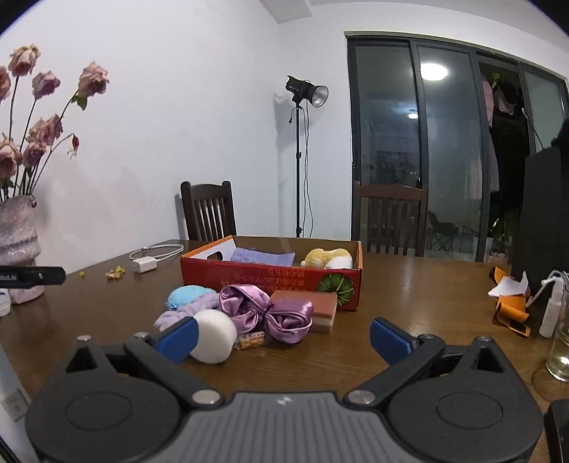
- Does the photo show a purple satin scrunchie? (yes/no)
- Yes.
- How far is the brown sponge block near [317, 305] located from the spot at [277, 141]? Answer in millimeters.
- 1949 millimeters or so.
- Which is the more faraway one, the spot at [86, 282] or the spot at [253, 53]?
- The spot at [253, 53] is more distant.
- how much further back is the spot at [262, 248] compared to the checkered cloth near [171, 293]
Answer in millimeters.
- This image doesn't seem to have a checkered cloth in it.
- Give the pixel coordinates of a white round sponge.
- [213, 335]
